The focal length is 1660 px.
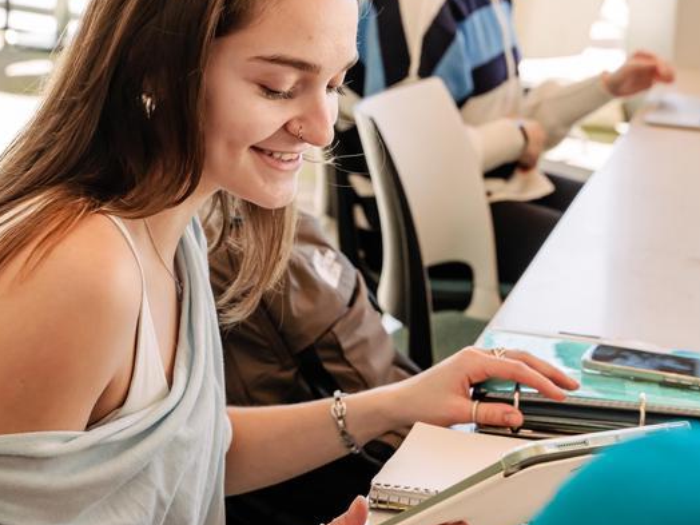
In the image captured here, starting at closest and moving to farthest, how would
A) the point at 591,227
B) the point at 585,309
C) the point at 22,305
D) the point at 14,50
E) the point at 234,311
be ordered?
the point at 22,305 < the point at 234,311 < the point at 585,309 < the point at 591,227 < the point at 14,50

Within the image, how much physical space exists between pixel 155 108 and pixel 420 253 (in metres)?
1.48

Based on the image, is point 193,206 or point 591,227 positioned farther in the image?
point 591,227

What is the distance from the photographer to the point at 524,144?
3.63 metres

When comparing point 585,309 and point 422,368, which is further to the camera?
point 422,368

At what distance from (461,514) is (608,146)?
590 cm

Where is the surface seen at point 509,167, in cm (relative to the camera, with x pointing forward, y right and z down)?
(368, 35, -21)

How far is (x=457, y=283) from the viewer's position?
3305mm

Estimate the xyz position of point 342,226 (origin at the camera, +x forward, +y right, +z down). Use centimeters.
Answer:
(334, -1, -7)

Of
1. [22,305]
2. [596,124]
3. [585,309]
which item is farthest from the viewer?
[596,124]

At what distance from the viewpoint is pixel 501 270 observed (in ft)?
11.8

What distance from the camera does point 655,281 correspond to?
2.52m

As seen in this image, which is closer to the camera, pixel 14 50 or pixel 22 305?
pixel 22 305

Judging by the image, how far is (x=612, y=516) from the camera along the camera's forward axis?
1.81ft

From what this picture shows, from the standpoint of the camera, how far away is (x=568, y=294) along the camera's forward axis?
7.94ft

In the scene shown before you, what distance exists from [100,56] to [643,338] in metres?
1.02

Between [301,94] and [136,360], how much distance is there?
297 mm

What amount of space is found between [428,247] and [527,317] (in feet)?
3.05

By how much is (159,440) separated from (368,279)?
201 cm

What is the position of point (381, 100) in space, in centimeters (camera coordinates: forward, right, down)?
(301, 6, -29)

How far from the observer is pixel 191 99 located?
1476 millimetres

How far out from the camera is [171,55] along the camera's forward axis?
1464 mm

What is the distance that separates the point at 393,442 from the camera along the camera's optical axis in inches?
76.1
